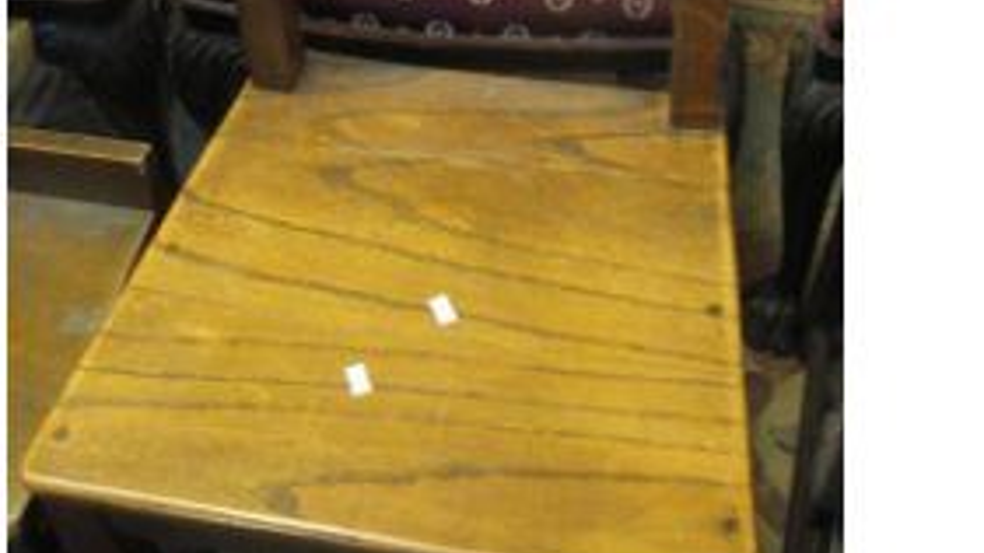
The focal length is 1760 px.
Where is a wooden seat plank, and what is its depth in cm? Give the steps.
Location: (467, 400)
Edges: (110, 323), (733, 344)
Size in the image = sqrt((733 - 110)^2 + (344 - 323)^2) = 623 px
True size: about 42.7 cm
Distance from the camera = focal length * true size / size in the image = 1760 * 42.7 / 623 = 120.6 cm
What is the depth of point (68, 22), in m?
1.632
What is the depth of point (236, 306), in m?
1.237
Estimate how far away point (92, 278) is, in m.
1.576
